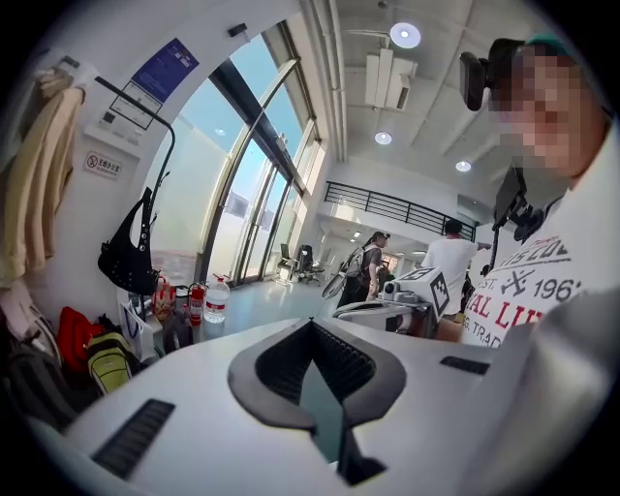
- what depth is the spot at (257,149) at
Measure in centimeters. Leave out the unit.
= 198.1
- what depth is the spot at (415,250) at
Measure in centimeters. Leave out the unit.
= 537.3
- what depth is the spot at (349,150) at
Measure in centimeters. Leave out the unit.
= 490.7
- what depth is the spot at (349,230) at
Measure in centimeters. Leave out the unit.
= 572.9
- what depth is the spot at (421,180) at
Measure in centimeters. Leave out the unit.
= 456.1
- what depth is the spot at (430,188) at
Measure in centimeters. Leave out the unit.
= 449.2
